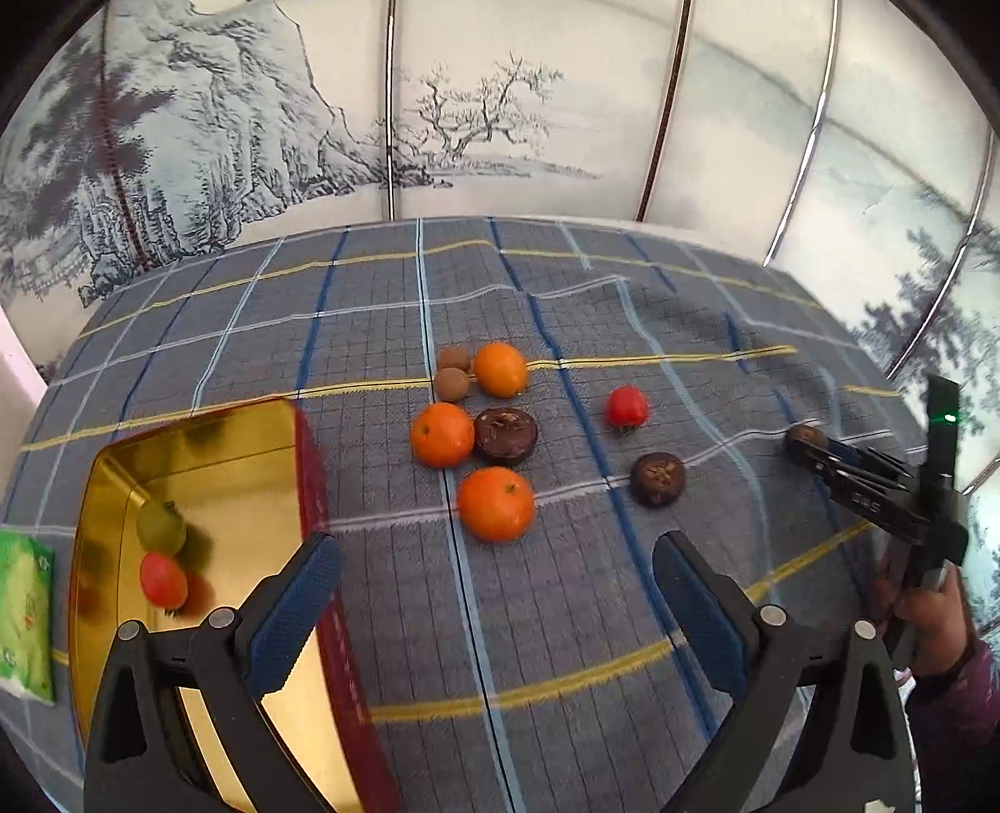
Q1. Tell me the width of the tangerine seen at (494,498) in the real world. [millimeters]
A1. 40 mm wide.

Q2. Find the real distance, not the image one, between the red tomato seen at (626,410) and the tangerine seen at (494,498). [millimeters]
A2. It comes to 120 mm.

Q3. Camera distance of the tangerine seen at (494,498)? [millimeters]
A3. 195 mm, roughly.

